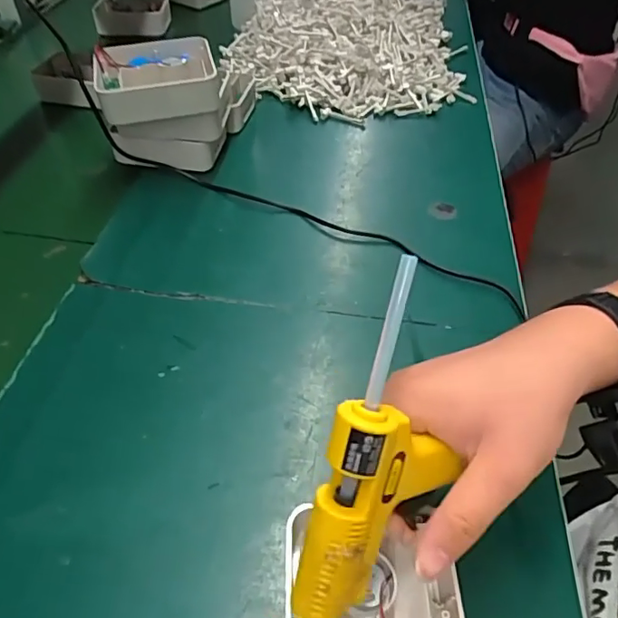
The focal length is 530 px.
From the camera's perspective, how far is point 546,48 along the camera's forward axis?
110.2 centimetres

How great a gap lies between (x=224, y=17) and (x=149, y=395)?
0.98 m

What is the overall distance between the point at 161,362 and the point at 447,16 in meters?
0.96

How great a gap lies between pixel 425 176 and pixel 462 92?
0.771 ft

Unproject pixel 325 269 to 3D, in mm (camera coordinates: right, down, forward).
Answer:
(17, -41, 544)

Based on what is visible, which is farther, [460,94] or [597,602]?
[460,94]

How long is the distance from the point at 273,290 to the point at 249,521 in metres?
0.23

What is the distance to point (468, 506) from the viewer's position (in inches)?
10.14

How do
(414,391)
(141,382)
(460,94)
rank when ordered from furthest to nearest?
(460,94), (141,382), (414,391)

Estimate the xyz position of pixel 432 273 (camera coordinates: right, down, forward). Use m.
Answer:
(0.125, -0.036, 0.529)

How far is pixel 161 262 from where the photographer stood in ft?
1.73

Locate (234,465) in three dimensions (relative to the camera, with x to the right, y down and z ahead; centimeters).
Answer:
(-5.6, 11.6, 39.1)

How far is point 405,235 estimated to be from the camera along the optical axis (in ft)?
1.88

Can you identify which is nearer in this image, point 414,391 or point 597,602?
point 414,391

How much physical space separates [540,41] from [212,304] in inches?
39.41

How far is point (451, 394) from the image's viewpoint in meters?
0.28

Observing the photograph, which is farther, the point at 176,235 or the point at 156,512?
the point at 176,235

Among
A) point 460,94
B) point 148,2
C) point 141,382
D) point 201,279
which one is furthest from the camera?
point 148,2

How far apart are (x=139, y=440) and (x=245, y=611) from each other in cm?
14.6

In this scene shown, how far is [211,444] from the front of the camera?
0.40 meters

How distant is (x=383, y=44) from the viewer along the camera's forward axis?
892 mm

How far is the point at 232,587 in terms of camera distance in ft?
1.10

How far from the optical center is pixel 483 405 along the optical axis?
0.27 meters
